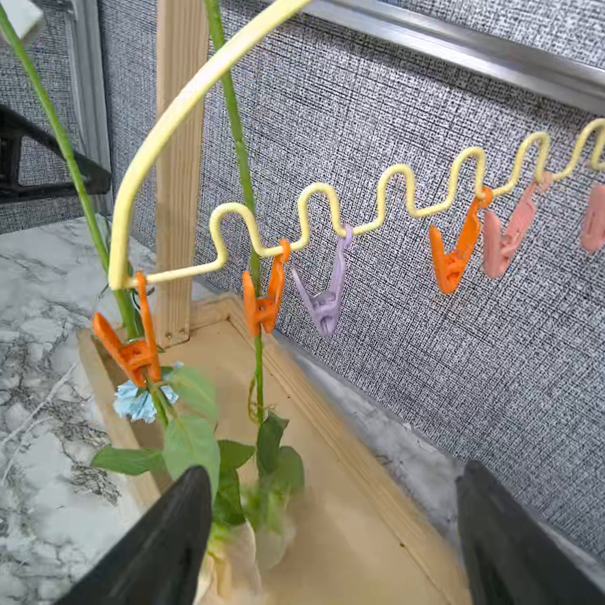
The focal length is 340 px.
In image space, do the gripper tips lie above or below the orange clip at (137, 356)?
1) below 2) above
1
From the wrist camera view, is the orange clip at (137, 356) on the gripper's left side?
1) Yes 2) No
1
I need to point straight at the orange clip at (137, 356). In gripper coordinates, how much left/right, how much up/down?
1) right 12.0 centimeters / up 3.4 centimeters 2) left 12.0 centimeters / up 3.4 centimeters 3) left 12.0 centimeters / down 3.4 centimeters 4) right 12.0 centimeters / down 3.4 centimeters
3
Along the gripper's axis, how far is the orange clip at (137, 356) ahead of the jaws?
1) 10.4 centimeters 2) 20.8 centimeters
1
